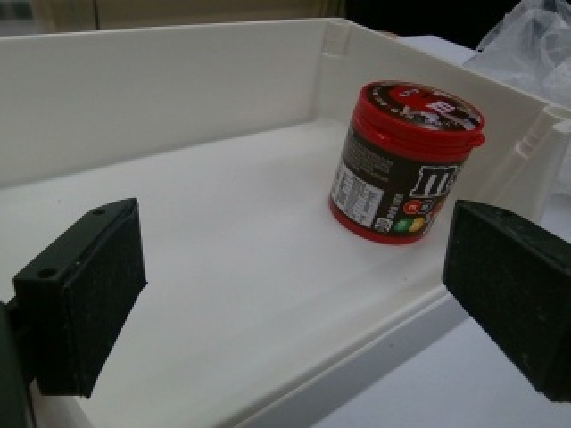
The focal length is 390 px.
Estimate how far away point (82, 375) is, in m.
0.070
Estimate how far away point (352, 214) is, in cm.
22.6
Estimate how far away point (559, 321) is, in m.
0.068
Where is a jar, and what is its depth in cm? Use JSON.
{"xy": [405, 161], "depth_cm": 19.1}
